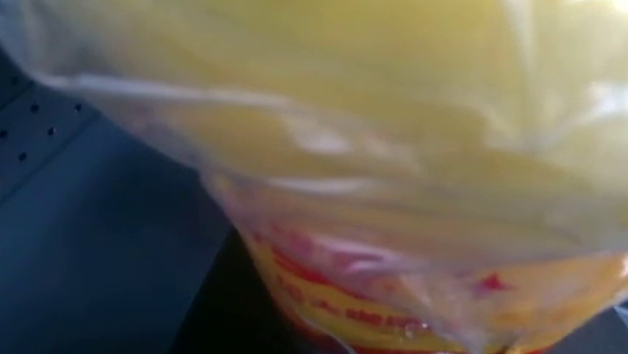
Question: If I'm looking through this camera, how far away is the surface at 59,265 (centimeters)?
Answer: 30 cm

Question: Report the depth value at the surface at 42,128. [centimeters]
Answer: 34 cm

Question: Say how far the surface at 77,252 is from the surface at 119,265. [centimeters]
Answer: 3 cm

Question: Distance between the surface at 83,351 and the surface at 52,240 please
[centimeters]
Answer: 8 cm

Question: Could you tell me how far apart the surface at 59,265 and the surface at 52,105 really are (centimeters)?
Answer: 11 cm

Question: Given 60 cm, is the surface at 119,265 nearer the camera than that?
Answer: Yep

Question: Is distance camera to the surface at 77,252 smaller than 40 cm?
Answer: Yep

